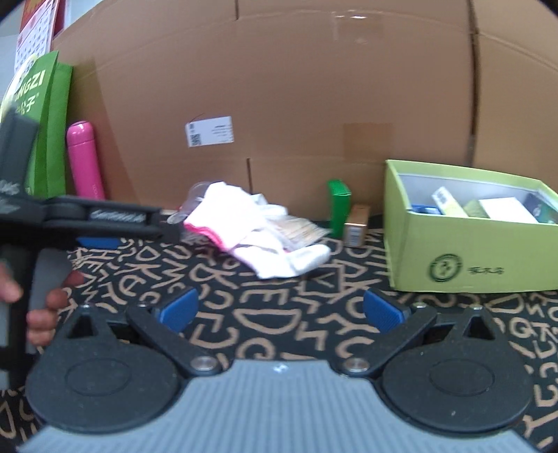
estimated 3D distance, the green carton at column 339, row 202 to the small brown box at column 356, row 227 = 40 millimetres.
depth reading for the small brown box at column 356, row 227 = 312 millimetres.
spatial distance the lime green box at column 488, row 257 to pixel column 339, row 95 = 270 millimetres.
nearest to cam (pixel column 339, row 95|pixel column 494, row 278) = Pixel column 494, row 278.
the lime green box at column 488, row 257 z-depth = 195 millimetres.
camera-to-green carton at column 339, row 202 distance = 330 millimetres.
